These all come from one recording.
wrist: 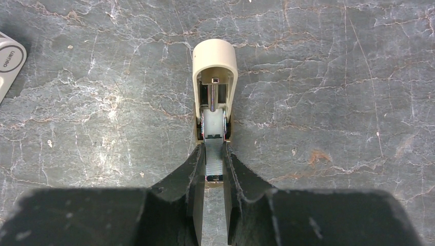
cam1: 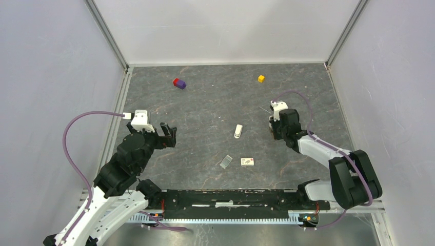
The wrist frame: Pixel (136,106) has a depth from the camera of 16.8 centimetres.
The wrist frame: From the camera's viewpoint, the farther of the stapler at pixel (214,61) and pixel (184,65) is pixel (184,65).
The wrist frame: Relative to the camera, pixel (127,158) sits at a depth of 17.2 centimetres.
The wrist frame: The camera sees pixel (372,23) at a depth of 17.3 centimetres.
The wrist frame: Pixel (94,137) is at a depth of 16.9 centimetres.
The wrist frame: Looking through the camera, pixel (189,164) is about 10.4 centimetres away.
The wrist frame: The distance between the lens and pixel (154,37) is 16.4 centimetres.
